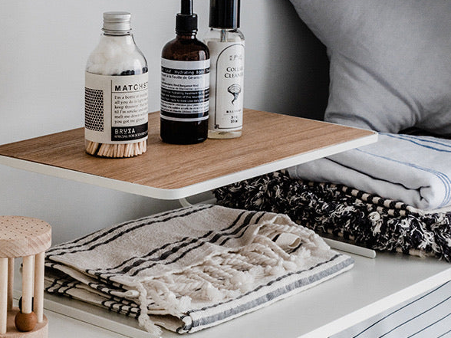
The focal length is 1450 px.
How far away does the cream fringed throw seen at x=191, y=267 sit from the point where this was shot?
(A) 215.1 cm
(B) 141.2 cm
(B) 141.2 cm
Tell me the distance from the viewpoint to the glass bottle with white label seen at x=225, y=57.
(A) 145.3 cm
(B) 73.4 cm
(A) 145.3 cm
